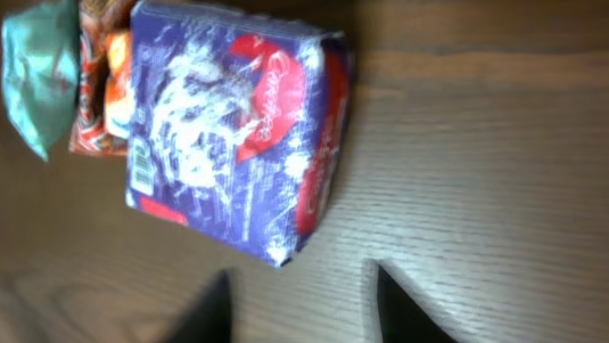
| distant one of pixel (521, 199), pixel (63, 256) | Pixel (63, 256). |
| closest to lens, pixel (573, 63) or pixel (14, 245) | Pixel (573, 63). |
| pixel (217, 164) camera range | 191 mm. |
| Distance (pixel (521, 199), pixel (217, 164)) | 157 mm. |
